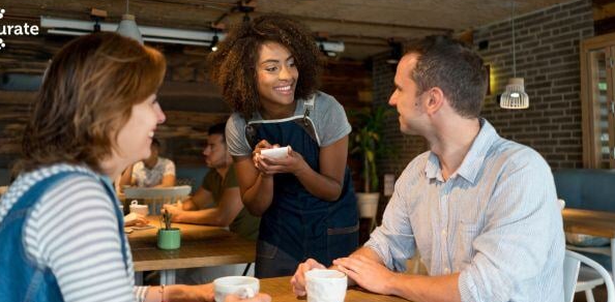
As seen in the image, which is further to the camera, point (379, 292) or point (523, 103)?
point (523, 103)

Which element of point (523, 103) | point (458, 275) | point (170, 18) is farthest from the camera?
point (170, 18)

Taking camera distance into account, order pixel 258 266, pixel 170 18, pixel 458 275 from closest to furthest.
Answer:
pixel 458 275, pixel 258 266, pixel 170 18

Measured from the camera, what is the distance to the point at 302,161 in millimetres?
2083

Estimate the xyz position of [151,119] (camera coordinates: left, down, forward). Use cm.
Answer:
(28, -6, 104)

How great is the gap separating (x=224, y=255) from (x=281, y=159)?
60 centimetres

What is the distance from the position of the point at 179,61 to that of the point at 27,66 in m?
1.94

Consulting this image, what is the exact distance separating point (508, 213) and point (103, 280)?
93cm

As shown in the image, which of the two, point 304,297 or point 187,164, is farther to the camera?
point 187,164

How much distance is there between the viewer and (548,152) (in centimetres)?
647

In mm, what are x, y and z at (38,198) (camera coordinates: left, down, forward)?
(406, 71, 866)

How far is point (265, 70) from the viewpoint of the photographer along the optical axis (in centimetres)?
221

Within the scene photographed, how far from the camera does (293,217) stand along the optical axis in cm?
225

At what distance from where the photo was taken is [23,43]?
23.7ft

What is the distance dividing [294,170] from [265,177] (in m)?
0.16

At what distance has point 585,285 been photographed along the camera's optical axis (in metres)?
3.46

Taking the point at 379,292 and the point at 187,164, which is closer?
the point at 379,292

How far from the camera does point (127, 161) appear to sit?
3.50 ft

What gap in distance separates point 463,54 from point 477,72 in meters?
0.07

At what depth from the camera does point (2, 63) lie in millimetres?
7147

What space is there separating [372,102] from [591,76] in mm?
4055

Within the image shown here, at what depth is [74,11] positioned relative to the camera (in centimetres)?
649

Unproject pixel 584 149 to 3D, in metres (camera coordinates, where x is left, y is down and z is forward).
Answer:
(-2.82, -0.02, 5.97)
